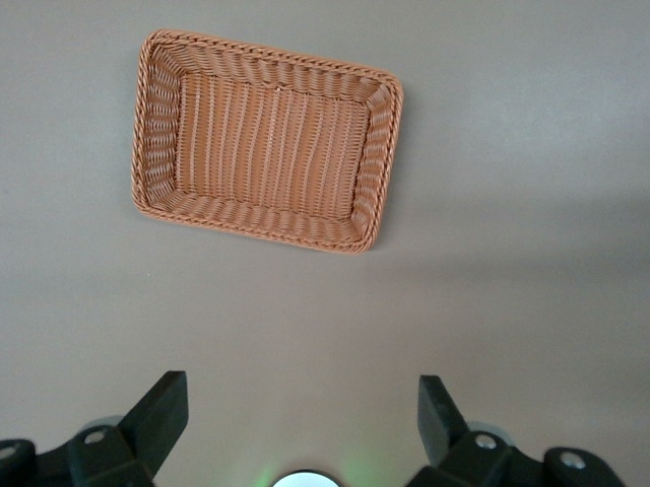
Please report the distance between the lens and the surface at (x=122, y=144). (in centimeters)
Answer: 58.3 centimeters
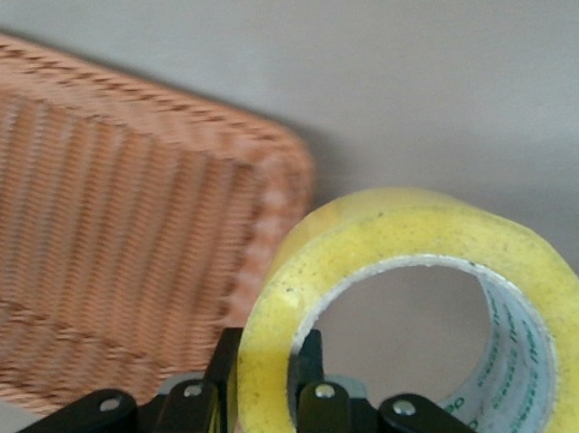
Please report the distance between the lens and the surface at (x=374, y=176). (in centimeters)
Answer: 33.0 centimeters
